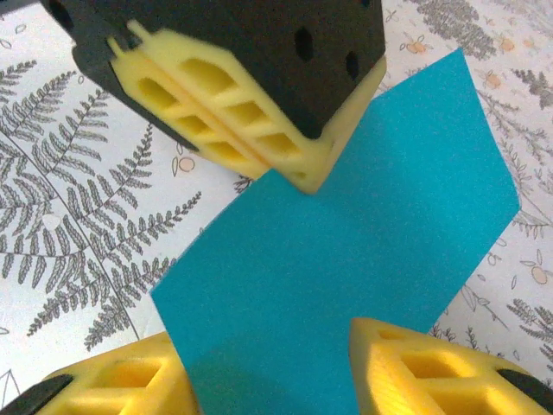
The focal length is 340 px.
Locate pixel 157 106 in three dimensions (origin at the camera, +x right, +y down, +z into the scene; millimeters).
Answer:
(-29, -24, 82)

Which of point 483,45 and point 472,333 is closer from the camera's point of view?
point 472,333

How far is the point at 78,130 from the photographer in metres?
0.149

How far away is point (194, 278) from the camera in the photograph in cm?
8.0

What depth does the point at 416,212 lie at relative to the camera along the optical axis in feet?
0.459

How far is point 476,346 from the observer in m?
0.149

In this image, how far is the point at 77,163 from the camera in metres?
0.142

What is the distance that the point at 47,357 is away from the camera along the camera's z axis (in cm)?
11.0

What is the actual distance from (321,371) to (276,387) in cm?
1.7

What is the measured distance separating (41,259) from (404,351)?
0.412 feet

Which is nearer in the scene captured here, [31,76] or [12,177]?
[12,177]

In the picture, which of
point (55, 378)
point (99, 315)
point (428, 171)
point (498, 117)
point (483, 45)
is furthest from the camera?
point (483, 45)

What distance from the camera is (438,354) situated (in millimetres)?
70

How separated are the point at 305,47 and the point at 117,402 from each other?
71mm

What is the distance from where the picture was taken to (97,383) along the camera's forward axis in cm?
6.2

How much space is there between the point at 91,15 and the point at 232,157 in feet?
0.156

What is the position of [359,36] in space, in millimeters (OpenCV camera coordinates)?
(17, -37, 73)
